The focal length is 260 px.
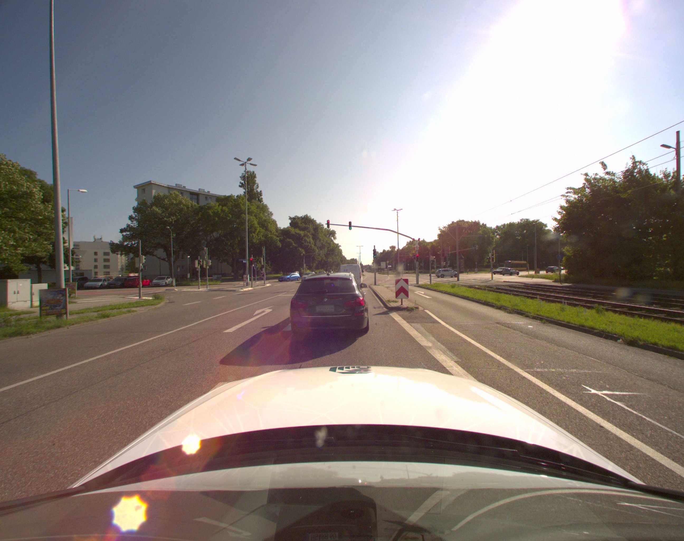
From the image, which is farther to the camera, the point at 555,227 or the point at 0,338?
the point at 555,227

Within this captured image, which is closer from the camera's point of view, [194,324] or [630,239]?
[194,324]

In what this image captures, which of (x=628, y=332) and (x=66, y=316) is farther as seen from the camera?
(x=66, y=316)

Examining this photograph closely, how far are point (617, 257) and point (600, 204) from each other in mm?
4938

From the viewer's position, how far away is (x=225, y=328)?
7.15 metres

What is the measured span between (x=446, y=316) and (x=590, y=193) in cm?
2514

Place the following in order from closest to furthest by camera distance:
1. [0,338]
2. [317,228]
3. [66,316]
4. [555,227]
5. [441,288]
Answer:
[0,338] → [66,316] → [441,288] → [555,227] → [317,228]

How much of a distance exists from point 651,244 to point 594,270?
4.32 m

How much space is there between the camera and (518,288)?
21.5 meters

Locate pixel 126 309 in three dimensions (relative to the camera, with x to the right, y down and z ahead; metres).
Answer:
(-10.81, 1.95, 12.56)

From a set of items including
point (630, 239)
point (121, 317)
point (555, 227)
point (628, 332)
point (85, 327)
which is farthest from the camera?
point (555, 227)

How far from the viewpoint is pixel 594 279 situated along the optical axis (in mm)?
24110

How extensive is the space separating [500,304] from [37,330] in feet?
50.0

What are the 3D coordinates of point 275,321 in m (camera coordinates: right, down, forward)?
(-2.19, 1.59, 7.85)

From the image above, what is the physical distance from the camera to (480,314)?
28.3ft

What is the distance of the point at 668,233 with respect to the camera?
20880mm

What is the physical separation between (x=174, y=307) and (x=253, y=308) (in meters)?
5.04

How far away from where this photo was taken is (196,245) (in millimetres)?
49774

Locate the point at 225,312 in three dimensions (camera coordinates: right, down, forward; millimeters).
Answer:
(-4772, 1686, 10048)

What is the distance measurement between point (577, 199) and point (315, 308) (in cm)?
3099

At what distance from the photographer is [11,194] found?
19380 millimetres

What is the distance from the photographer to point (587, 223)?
79.9 ft

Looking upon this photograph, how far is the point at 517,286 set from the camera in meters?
23.1
